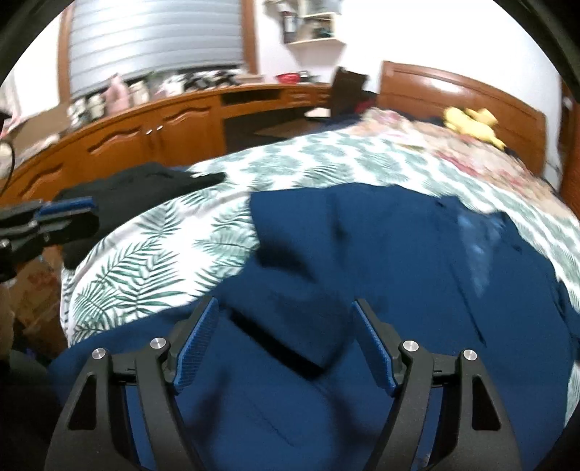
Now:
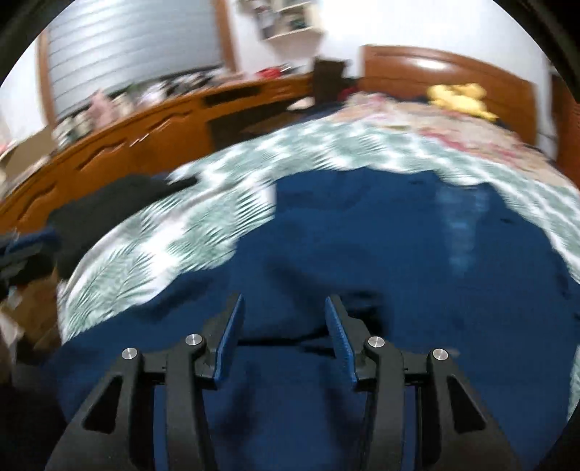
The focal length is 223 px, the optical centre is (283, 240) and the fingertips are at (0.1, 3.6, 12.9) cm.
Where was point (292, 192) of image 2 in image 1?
[326, 202]
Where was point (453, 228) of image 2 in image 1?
[473, 252]
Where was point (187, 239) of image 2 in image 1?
[215, 240]
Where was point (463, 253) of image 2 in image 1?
[481, 275]
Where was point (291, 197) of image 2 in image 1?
[325, 207]
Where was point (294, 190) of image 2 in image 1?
[328, 201]
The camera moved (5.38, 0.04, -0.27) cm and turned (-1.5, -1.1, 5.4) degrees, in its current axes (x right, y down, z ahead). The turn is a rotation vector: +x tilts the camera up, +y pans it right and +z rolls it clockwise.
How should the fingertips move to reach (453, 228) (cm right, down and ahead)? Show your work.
Match in image 1: (473, 252)
Lens distortion: too large to triangulate
Depth ~ 24.3 cm
Right of the camera ~ 23.5 cm
Down from the camera ~ -1.6 cm
From the fingertips = (right, down, depth) - fingertips = (23.5, -1.6, 24.3) - (0.1, 3.6, 12.9) = (23.4, -5.2, 11.4) cm
Between the fingers? no
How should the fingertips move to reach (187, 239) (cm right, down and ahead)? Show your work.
Match in image 1: (215, 240)
Lens distortion: too large to triangulate
Depth ~ 30.4 cm
Right of the camera ~ -14.0 cm
Down from the camera ~ -0.2 cm
From the fingertips = (right, down, depth) - fingertips = (-14.0, -0.2, 30.4) - (0.1, 3.6, 12.9) = (-14.1, -3.8, 17.5) cm
Between the fingers? no
